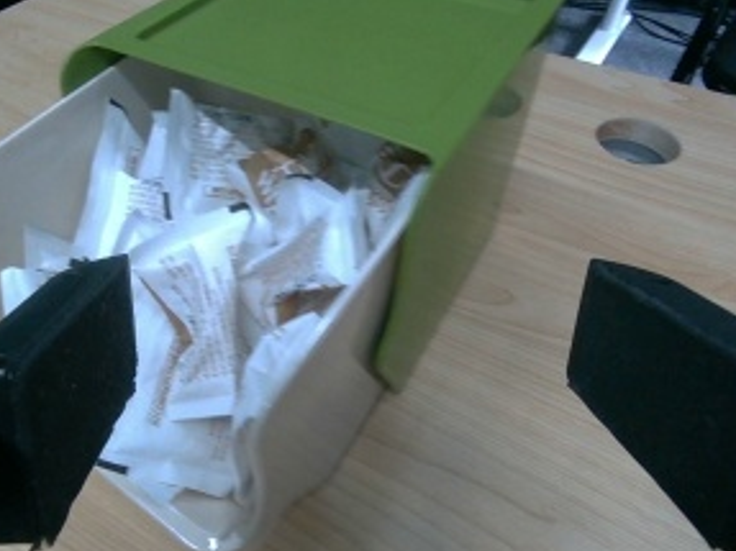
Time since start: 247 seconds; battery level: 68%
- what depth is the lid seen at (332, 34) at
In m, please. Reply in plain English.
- In camera coordinates, the lid seen at (332, 34) has a depth of 0.20 metres.
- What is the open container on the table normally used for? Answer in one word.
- Storage
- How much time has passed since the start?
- 247 seconds have passed since the start.
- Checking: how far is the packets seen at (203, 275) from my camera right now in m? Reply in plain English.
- Seen from the camera, the packets seen at (203, 275) lies at a depth of 0.18 metres.
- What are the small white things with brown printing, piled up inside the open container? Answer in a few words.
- Small wrapped packets
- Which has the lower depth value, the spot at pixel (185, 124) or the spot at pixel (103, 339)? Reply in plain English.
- Of the spot at pixel (185, 124) and the spot at pixel (103, 339), the one in front from the camera's view is the spot at pixel (103, 339).
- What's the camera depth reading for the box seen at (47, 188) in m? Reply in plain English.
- Measured from the camera, the box seen at (47, 188) is 0.19 metres away.
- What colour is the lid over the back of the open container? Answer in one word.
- Green
